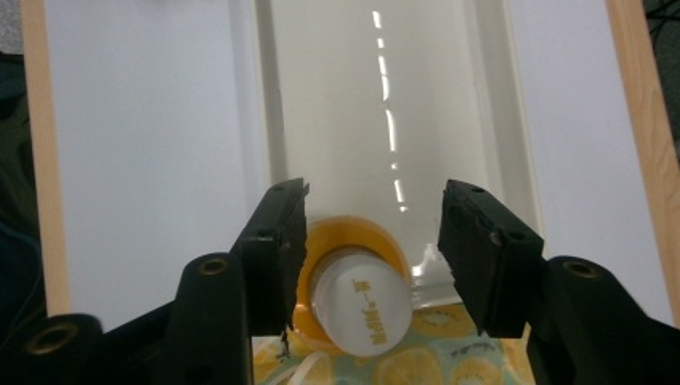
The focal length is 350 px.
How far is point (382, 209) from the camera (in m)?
0.29
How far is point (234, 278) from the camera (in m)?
0.07
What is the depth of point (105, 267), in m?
0.25
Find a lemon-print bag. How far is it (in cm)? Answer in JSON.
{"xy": [443, 355], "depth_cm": 21.4}
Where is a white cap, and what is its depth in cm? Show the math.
Position in the image: (361, 292)
Edges: (331, 336), (395, 272)
Span in the image = √((395 - 331)² + (336 - 272)²) = 91 px
Actual span ≈ 3.6 cm
Depth = focal length · actual span / span in the image = 350 · 3.6 / 91 = 13.8 cm
